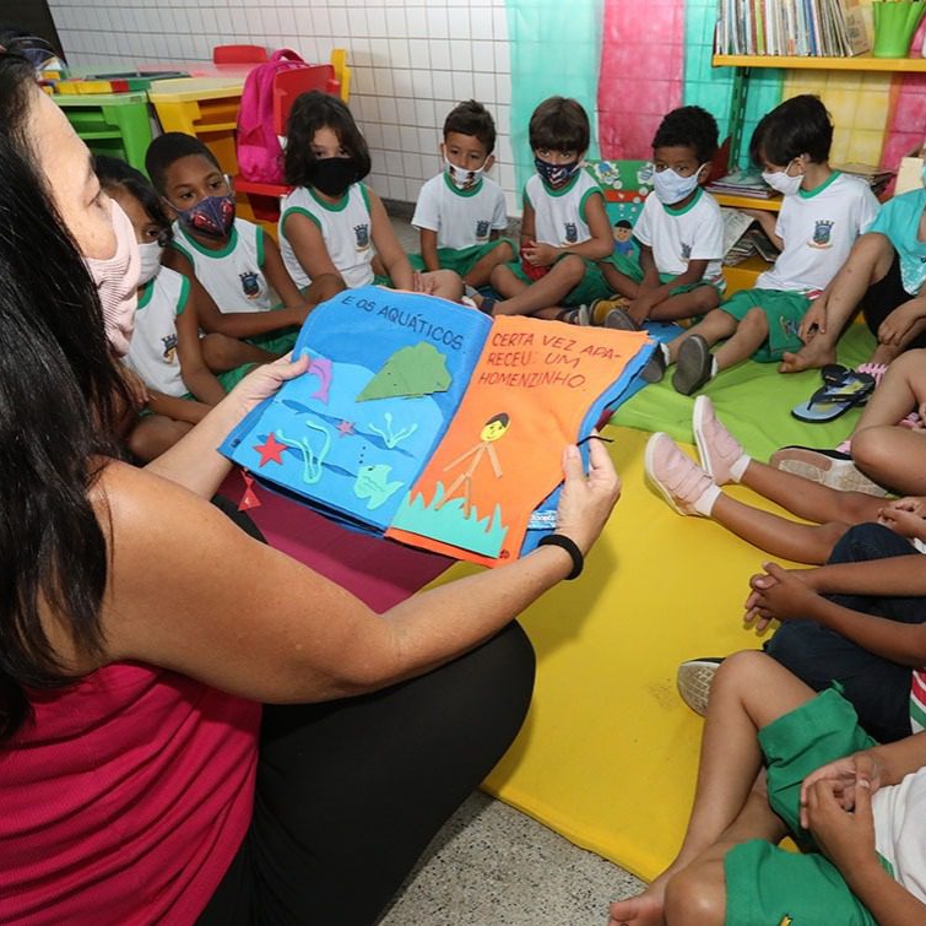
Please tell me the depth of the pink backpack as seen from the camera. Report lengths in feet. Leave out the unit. 7.6
